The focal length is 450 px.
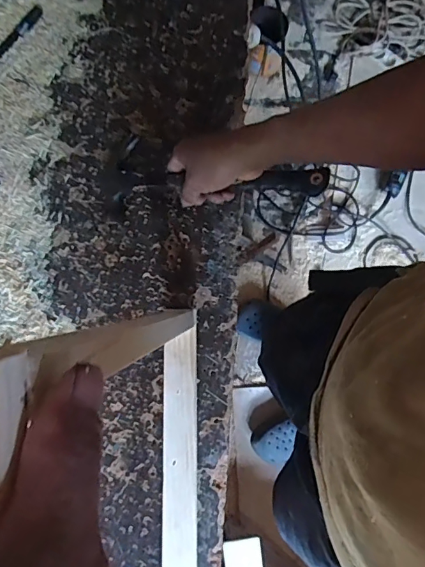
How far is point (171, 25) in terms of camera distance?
2.092ft

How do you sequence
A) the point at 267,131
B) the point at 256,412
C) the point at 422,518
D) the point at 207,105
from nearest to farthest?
the point at 422,518 < the point at 267,131 < the point at 207,105 < the point at 256,412

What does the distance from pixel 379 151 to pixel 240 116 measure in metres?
0.27

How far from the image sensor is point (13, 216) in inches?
23.39

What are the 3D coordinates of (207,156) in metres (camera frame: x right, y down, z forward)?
(-0.006, -0.134, 0.473)

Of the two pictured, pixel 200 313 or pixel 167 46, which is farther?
pixel 167 46

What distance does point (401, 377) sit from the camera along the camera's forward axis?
28.6cm

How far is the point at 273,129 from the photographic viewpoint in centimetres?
42.0

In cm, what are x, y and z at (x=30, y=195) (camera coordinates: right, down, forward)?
(-24.3, -11.8, 59.9)

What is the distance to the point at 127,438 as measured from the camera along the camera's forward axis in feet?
1.80

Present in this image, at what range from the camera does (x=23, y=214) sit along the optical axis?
59.4 cm

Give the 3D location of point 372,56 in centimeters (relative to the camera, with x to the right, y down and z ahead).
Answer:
(52.1, -73.9, 146.4)

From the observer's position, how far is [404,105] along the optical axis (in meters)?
0.35

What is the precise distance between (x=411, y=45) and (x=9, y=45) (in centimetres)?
133.5

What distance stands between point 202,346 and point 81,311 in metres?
0.16

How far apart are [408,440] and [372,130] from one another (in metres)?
0.24

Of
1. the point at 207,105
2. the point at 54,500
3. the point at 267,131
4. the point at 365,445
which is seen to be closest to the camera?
the point at 54,500

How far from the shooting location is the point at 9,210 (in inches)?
23.42

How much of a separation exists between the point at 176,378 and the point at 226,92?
1.270 ft

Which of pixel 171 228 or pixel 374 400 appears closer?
pixel 374 400

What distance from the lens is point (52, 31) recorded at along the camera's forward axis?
2.104ft

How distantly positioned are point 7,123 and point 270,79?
3.659ft

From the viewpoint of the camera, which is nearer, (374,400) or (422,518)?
(422,518)
